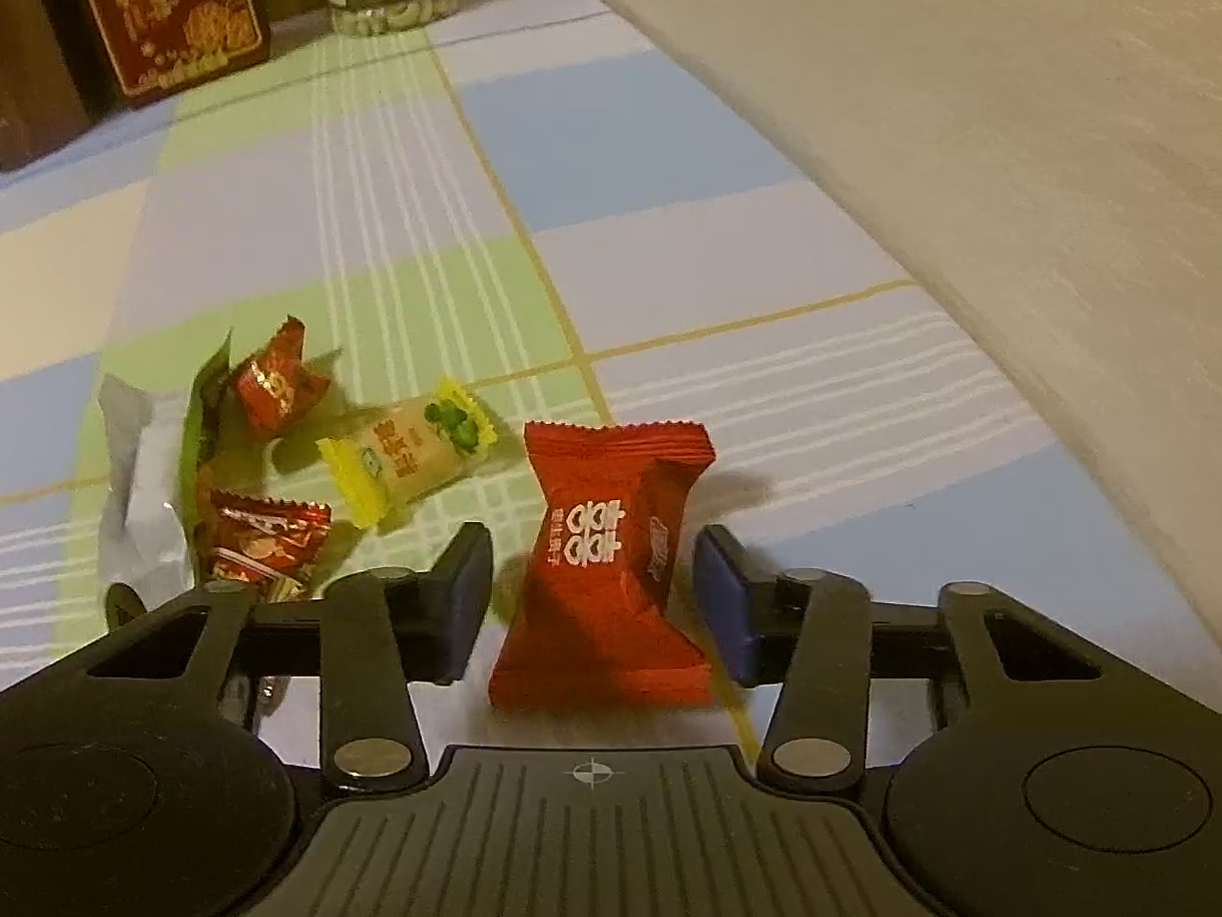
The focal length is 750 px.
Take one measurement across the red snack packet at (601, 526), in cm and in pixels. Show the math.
Physical size ≈ 6.1 cm
Opposite edges: (600, 706), (602, 428)
Apparent size = √((602 - 600)² + (706 - 428)²) = 278 px
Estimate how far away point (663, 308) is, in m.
0.242
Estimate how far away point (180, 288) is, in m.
0.277
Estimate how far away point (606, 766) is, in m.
0.057
